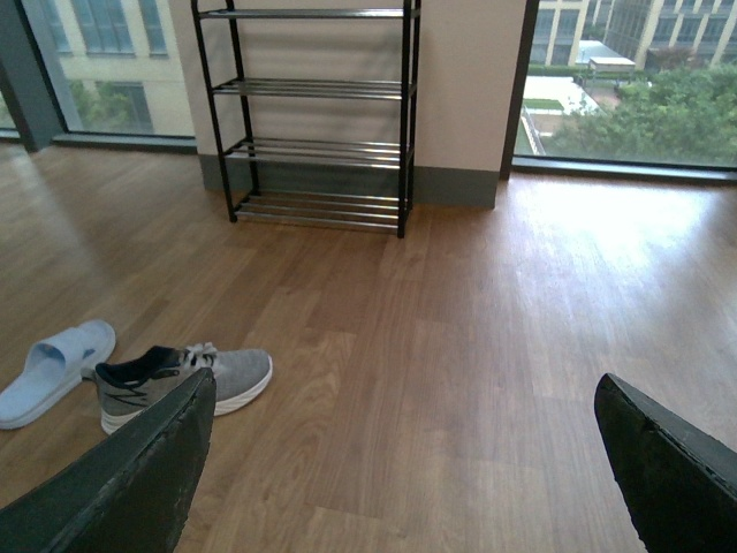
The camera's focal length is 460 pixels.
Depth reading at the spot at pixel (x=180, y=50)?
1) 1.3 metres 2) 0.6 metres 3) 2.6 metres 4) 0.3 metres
1
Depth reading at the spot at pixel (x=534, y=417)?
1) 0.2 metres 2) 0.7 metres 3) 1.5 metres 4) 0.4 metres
2
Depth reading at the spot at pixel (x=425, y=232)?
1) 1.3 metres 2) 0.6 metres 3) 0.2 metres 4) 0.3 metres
1
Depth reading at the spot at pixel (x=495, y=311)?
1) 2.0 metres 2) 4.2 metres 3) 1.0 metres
3
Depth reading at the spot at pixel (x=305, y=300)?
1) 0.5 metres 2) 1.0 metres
2
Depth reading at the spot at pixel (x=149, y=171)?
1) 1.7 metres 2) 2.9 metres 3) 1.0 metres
1
